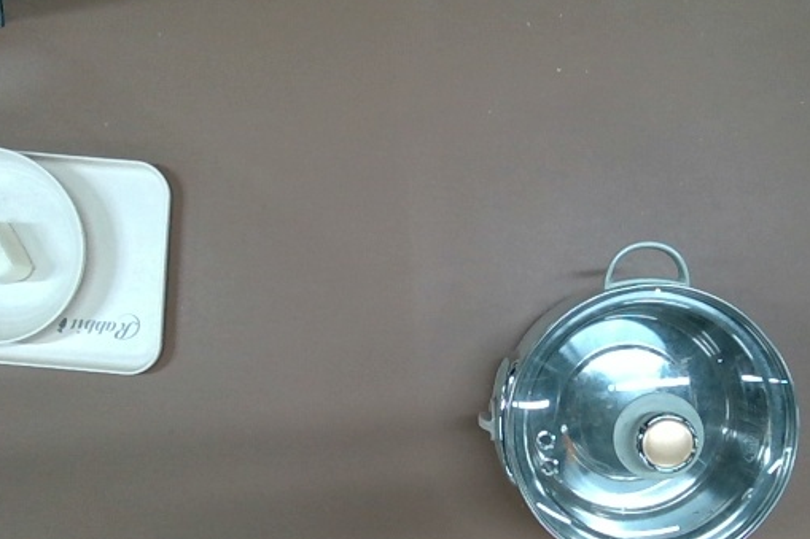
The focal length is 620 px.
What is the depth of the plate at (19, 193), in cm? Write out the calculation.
Physical size ≈ 17.9 cm
Edges: (32, 161), (32, 334)
Size in pixels = 334 - 161 = 173 px
Distance from the camera = focal length · physical size / size in pixels = 620 · 17.9 / 173 = 64.2 cm
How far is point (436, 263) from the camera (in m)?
0.63
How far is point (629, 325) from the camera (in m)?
0.58
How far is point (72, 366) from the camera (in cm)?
64.4
